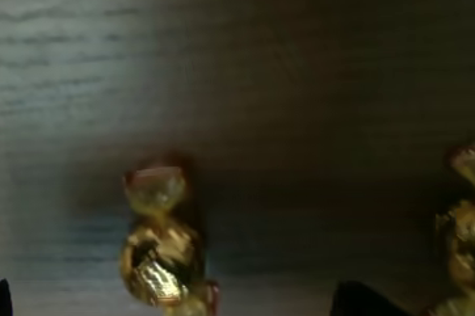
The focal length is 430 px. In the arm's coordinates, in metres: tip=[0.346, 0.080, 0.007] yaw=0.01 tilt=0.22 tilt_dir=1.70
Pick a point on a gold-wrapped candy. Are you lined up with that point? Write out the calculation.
Gold-wrapped candy: at (163, 256)
Going straight down, the gripper lands at: (178, 268)
Gap right in the image ≈ -0.003 m
Gap up in the image ≈ 0.002 m
Image right, in the arm's axes = (cos(yaw), sin(yaw)) = (cos(0.01), sin(0.01)) = (1.000, 0.010)
Image up, in the arm's axes = (-sin(yaw), cos(yaw)) = (-0.010, 1.000)
Move = gap right · image right + gap up · image up = -0.003 · (1.000, 0.010) + 0.002 · (-0.010, 1.000) = (-0.003, 0.002) m
New position = tip + move = (0.346, 0.080) + (-0.003, 0.002) = (0.343, 0.082) m
Length of the move = √((-0.003)² + 0.002²) = 0.004 m
Lined up (within 0.02 m)? 0.004 < 0.02, so yes
